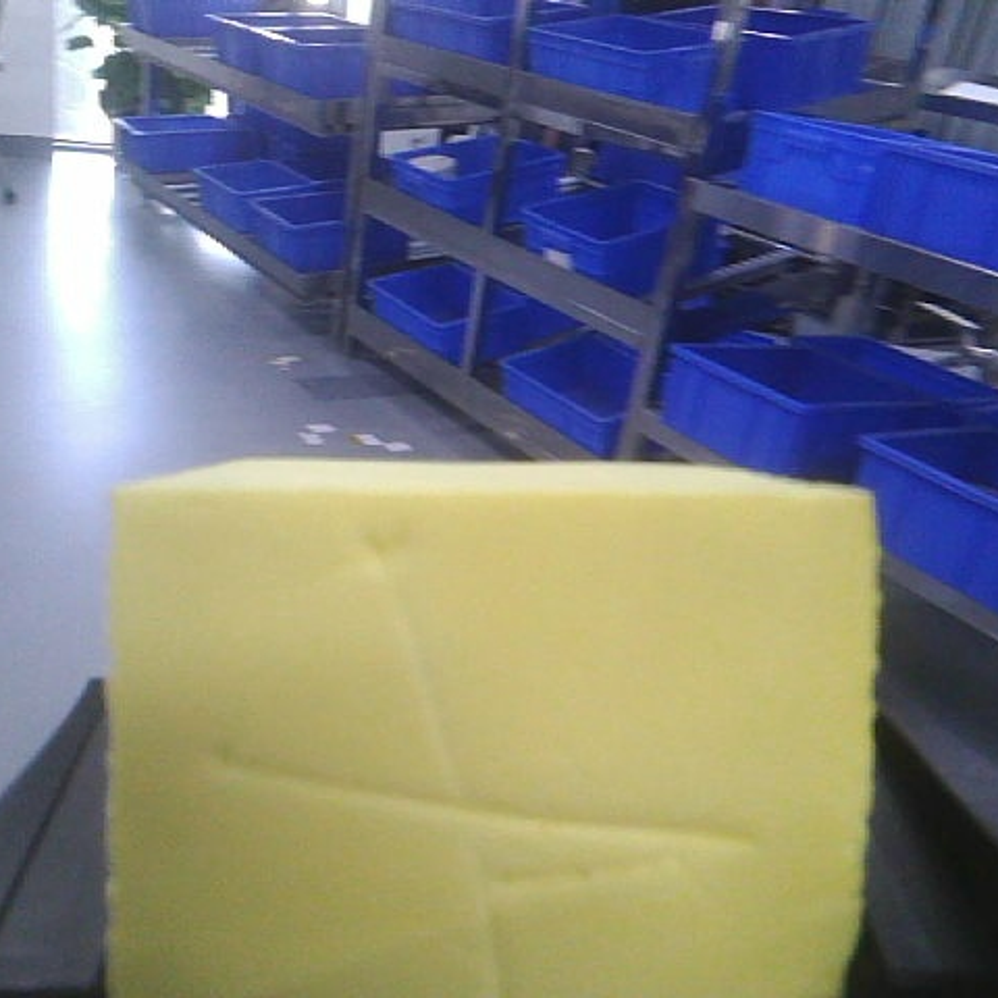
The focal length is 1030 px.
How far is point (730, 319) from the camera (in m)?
2.260
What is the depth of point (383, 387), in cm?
296.6
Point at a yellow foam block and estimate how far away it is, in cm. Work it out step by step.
Location: (487, 728)
Edges: (110, 727), (871, 734)
Span in the image = √((871 - 110)² + (734 - 727)²) = 761 px
True span ≈ 6.1 cm
Depth = focal length · true span / span in the image = 1030 · 6.1 / 761 = 8.3 cm
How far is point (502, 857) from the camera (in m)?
0.082
